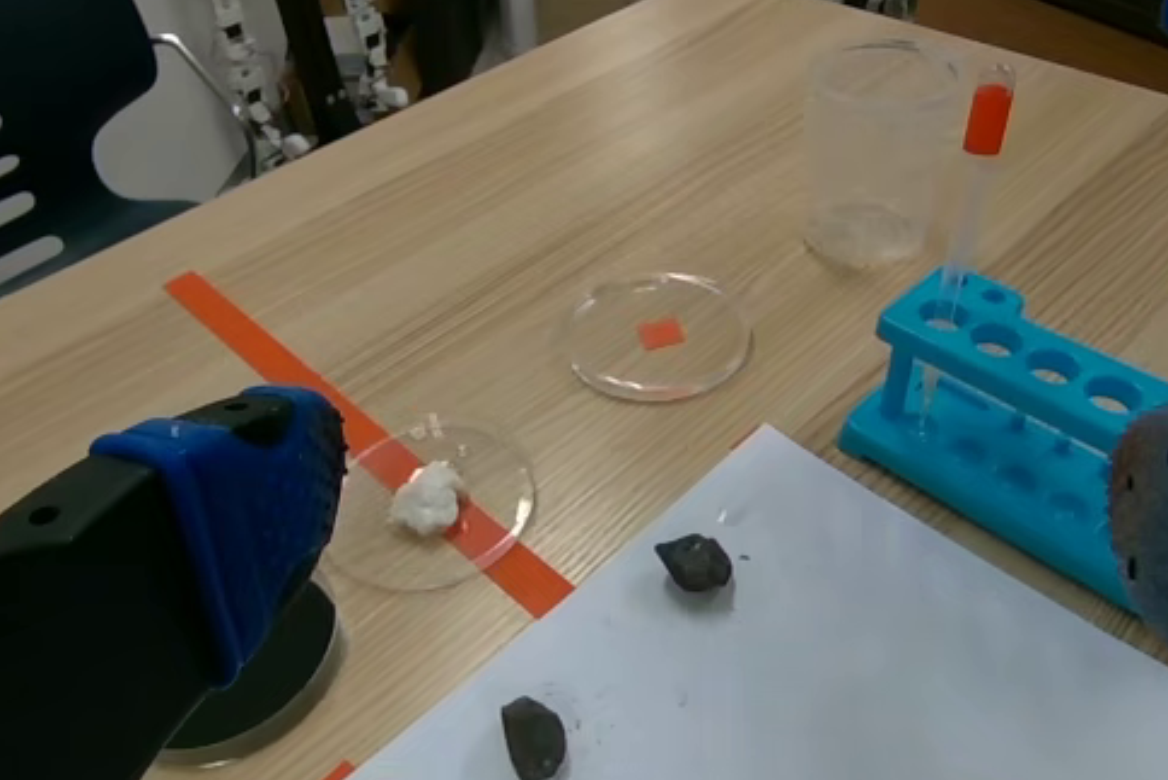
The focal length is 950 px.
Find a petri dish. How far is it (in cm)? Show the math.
Position in the image: (650, 336)
Opposite edges: (565, 336), (751, 336)
Size in the image = 751 - 565 = 186 px
Actual size: about 9.1 cm
Depth = focal length * actual size / size in the image = 950 * 9.1 / 186 = 46.5 cm
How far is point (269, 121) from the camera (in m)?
1.921
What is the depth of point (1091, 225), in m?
0.511
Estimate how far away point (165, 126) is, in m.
1.800
